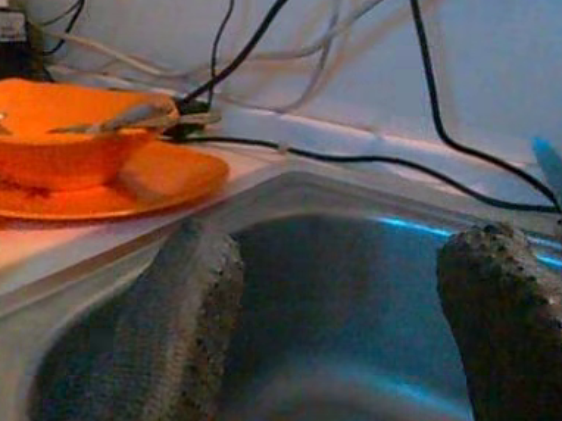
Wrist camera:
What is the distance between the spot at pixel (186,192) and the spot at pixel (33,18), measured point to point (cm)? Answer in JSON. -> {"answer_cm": 46.2}
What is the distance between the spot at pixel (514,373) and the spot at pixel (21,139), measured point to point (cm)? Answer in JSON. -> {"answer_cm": 39.1}
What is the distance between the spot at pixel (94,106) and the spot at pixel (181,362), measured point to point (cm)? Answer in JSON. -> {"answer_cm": 51.6}
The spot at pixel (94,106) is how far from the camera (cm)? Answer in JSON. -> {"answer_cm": 54.5}
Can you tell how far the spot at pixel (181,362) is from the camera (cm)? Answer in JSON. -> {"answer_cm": 6.7}
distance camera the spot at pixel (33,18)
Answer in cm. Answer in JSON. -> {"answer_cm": 77.4}
